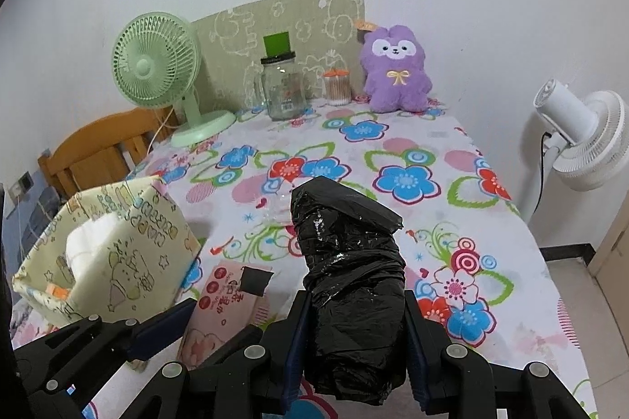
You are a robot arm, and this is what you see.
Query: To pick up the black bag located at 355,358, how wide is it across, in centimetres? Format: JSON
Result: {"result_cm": 3.7}
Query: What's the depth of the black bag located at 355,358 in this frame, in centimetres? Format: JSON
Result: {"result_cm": 8.4}
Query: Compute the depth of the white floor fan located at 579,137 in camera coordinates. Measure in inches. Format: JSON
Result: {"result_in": 18.6}
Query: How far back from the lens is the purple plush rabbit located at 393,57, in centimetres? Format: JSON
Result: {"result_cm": 47.7}
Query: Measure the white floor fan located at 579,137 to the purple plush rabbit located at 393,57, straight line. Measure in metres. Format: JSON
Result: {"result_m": 0.468}
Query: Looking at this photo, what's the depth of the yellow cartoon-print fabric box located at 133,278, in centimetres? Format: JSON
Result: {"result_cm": 17.1}
